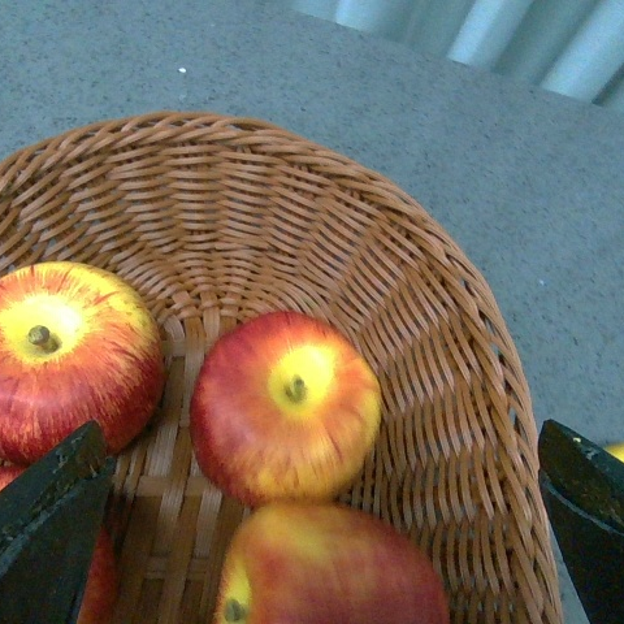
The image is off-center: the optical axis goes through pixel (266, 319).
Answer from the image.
Prompt: Find the streaked apple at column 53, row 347 in the camera frame (x right, y down, z forward) and report its coordinates in mm.
Response: -68, 9, 167

